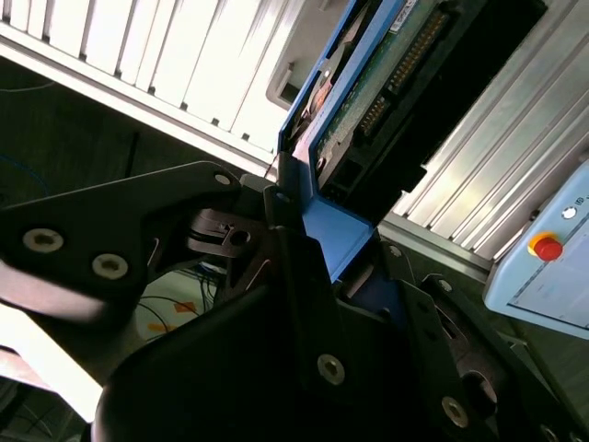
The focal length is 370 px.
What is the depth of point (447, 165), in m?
0.46
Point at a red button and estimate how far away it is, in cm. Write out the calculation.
Position in the image: (547, 249)
Endpoints: (539, 259), (552, 233)
Apparent size = sqrt((552 - 539)^2 + (259 - 233)^2) = 29 px
True size: about 3.8 cm
Depth = focal length * true size / apparent size = 370 * 3.8 / 29 = 48.5 cm
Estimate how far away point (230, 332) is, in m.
0.07
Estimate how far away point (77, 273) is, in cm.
6.4
